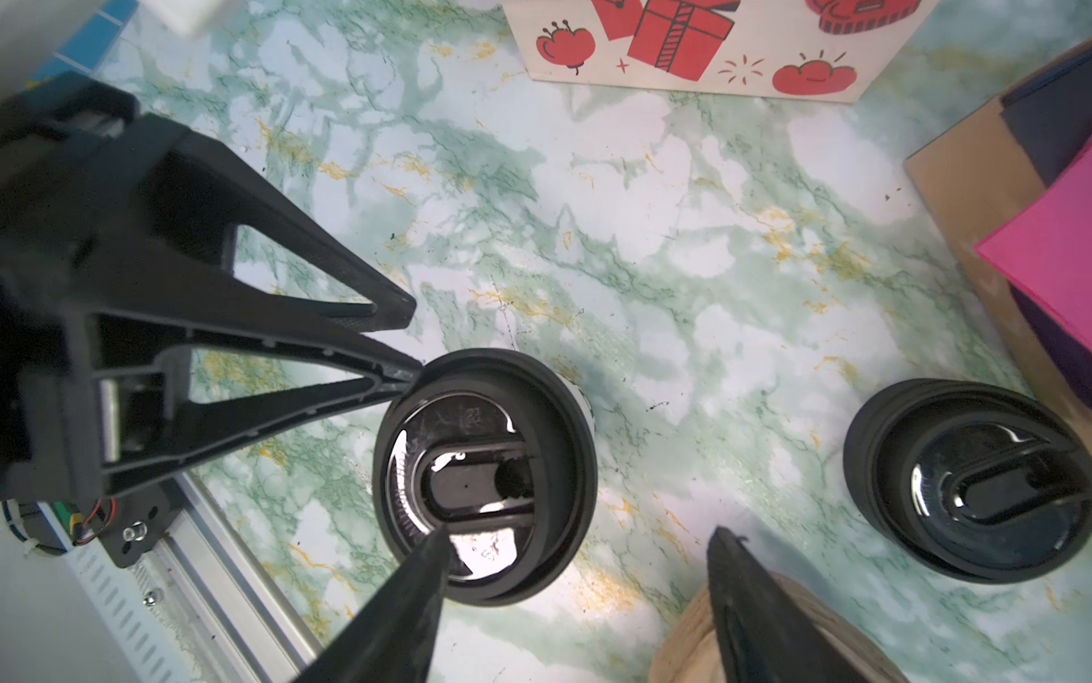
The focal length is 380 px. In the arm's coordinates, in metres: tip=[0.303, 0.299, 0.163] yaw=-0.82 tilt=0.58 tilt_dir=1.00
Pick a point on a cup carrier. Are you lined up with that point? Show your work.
Cup carrier: pixel (681, 655)
Spot straight below the gripper: (594, 483)
Error right in the picture ~ 0.035 m
Error up in the picture ~ -0.080 m
Picture right, in the arm's axes = (cos(yaw), sin(yaw)) = (cos(-0.82), sin(-0.82)) = (0.682, -0.731)
Picture up, in the arm's axes = (-sin(yaw), cos(yaw)) = (0.731, 0.682)
Move = error right * picture right + error up * picture up = 0.035 * (0.682, -0.731) + (-0.080) * (0.731, 0.682) = (-0.035, -0.080) m
New position = tip + move = (0.303, 0.299) + (-0.035, -0.080) = (0.268, 0.219) m
Length of the move = sqrt((-0.035)**2 + (-0.080)**2) = 0.087 m
Lined up (within 0.02 m)? 0.087 >= 0.02, so no
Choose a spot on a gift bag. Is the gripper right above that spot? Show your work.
Gift bag: pixel (709, 46)
Spot straight below the gripper: (594, 483)
Error right in the picture ~ 0.059 m
Error up in the picture ~ 0.207 m
Picture right, in the arm's axes = (cos(yaw), sin(yaw)) = (cos(-0.82), sin(-0.82)) = (0.682, -0.731)
Picture up, in the arm's axes = (-sin(yaw), cos(yaw)) = (0.731, 0.682)
Move = error right * picture right + error up * picture up = 0.059 * (0.682, -0.731) + 0.207 * (0.731, 0.682) = (0.192, 0.098) m
New position = tip + move = (0.303, 0.299) + (0.192, 0.098) = (0.495, 0.397) m
Length of the move = sqrt(0.192**2 + 0.098**2) = 0.216 m
Lined up (within 0.02 m)? 0.216 >= 0.02, so no
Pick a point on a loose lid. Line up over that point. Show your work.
Loose lid: pixel (968, 479)
Spot straight below the gripper: (594, 483)
Error right in the picture ~ 0.166 m
Error up in the picture ~ -0.006 m
Picture right, in the arm's axes = (cos(yaw), sin(yaw)) = (cos(-0.82), sin(-0.82)) = (0.682, -0.731)
Picture up, in the arm's axes = (-sin(yaw), cos(yaw)) = (0.731, 0.682)
Move = error right * picture right + error up * picture up = 0.166 * (0.682, -0.731) + (-0.006) * (0.731, 0.682) = (0.109, -0.125) m
New position = tip + move = (0.303, 0.299) + (0.109, -0.125) = (0.412, 0.174) m
Length of the move = sqrt(0.109**2 + (-0.125)**2) = 0.166 m
Lined up already (within 0.02 m)? 0.166 >= 0.02, so no
